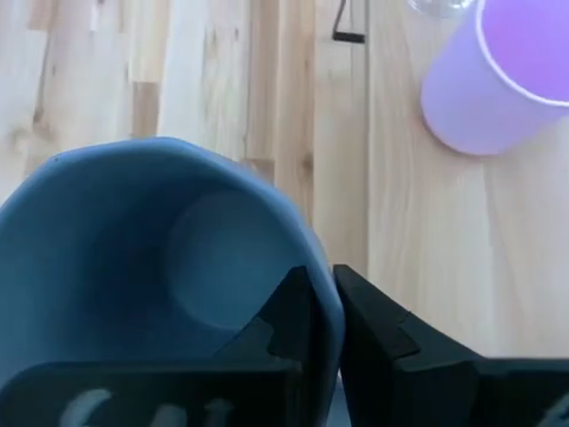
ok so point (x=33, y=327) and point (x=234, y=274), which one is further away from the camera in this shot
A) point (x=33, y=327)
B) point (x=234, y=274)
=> B)
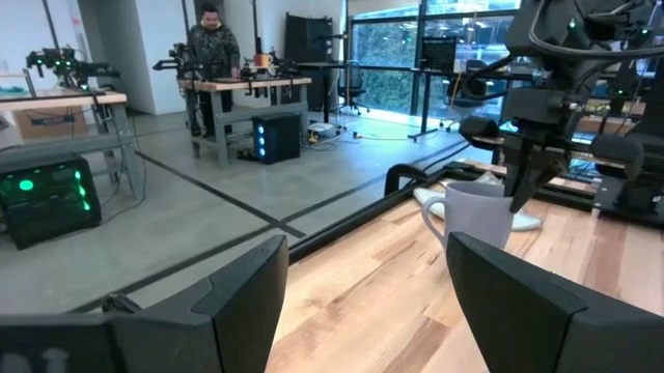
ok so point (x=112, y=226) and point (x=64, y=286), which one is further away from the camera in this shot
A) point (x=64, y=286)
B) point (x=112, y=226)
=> B)
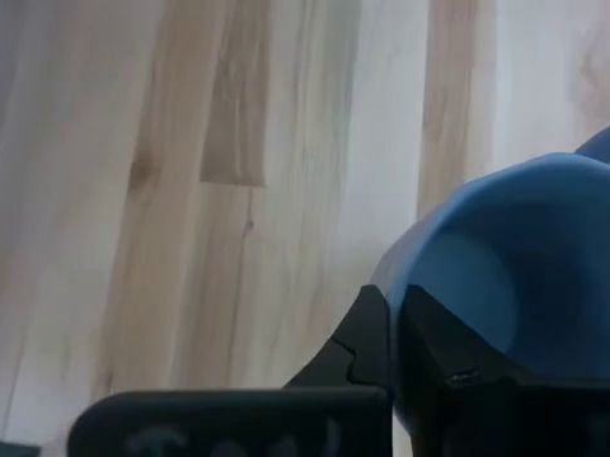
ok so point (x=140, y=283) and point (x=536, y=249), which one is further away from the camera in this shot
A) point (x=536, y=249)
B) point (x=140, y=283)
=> B)
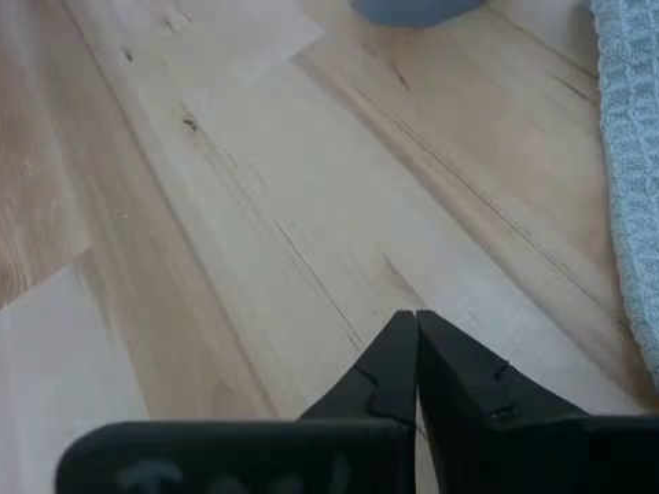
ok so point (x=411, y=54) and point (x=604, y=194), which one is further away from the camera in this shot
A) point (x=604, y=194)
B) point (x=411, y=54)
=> B)
